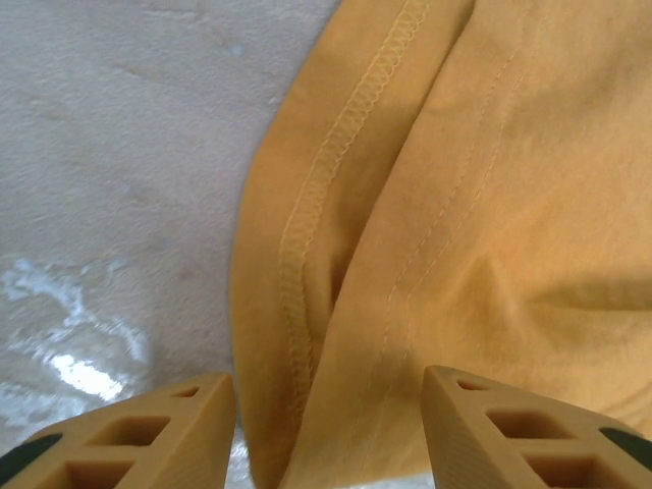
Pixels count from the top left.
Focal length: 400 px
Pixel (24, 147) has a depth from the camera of 3.5 inches.
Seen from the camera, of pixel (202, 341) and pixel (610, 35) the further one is pixel (610, 35).
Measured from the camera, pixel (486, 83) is 4.4 inches away.
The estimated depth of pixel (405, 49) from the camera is 4.3 inches.
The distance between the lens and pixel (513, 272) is 4.6 inches.
